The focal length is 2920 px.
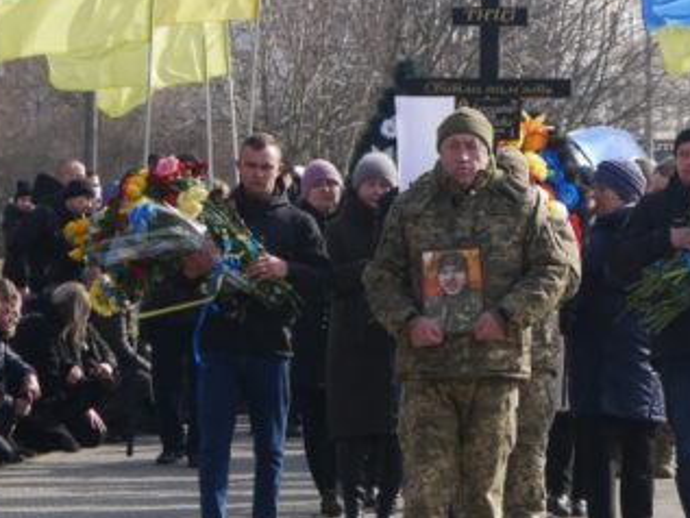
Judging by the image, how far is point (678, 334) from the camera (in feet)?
45.2

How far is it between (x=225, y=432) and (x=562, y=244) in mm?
2423

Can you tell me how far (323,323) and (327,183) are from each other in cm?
113

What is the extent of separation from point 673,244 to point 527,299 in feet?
5.95

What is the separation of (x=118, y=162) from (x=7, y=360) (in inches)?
1548

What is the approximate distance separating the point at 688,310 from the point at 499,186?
1.86 meters

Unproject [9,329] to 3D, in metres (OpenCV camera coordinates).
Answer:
(-2.30, 0.49, 20.09)

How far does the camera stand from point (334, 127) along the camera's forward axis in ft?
145

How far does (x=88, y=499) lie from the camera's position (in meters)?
17.8

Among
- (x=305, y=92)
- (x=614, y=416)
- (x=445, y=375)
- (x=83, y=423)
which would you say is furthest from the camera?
(x=305, y=92)

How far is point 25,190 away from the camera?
24236mm

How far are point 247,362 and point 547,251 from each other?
2327mm

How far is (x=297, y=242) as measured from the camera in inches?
563

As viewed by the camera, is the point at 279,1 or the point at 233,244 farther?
the point at 279,1

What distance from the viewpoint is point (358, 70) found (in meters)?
46.5

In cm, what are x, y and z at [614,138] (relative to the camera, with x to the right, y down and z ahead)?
(218, -98, 2361)

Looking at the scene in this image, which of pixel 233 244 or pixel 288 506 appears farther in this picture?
pixel 288 506

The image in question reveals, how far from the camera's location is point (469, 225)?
12.2m

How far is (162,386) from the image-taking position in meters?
19.9

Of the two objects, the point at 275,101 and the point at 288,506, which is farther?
the point at 275,101

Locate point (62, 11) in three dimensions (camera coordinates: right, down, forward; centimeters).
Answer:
(-192, -168, 1993)

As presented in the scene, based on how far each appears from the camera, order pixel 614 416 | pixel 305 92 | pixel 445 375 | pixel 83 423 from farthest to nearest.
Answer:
1. pixel 305 92
2. pixel 83 423
3. pixel 614 416
4. pixel 445 375

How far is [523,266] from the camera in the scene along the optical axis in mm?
12202
